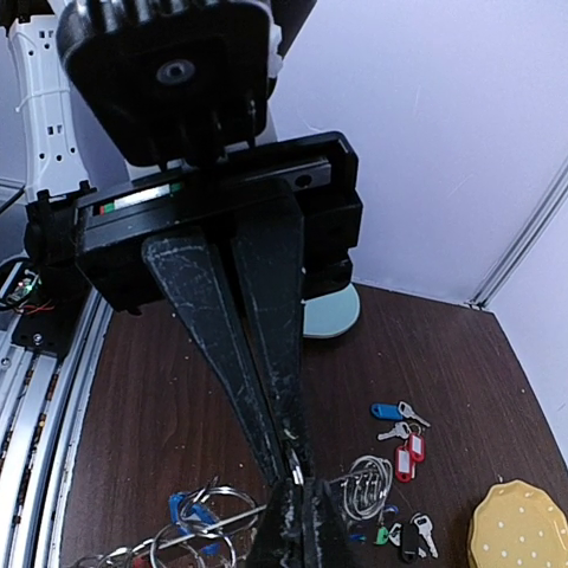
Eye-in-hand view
Question: Suppose the red-tagged key at (402, 454) gets flicked horizontally so it leaves the picture as soon as possible. Does it go left or right?
Answer: right

Question: To tow the red-tagged key at (402, 454) toward the nearer side edge of the picture, do you pull it left?
Answer: no

